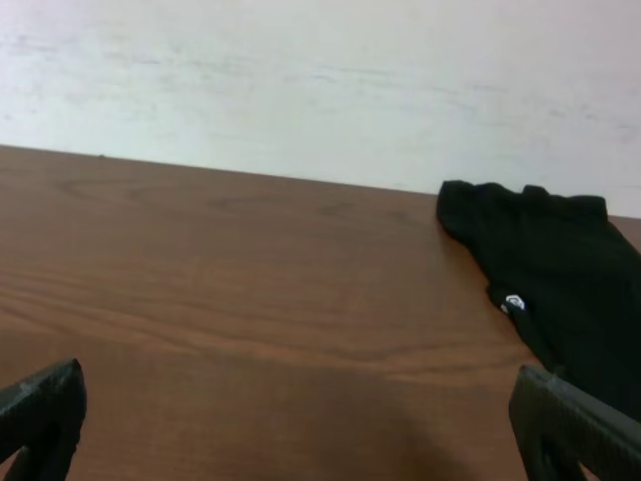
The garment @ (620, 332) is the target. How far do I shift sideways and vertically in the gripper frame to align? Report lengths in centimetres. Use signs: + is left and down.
(-27.6, 15.5)
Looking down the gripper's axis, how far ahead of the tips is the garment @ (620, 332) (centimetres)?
23.3
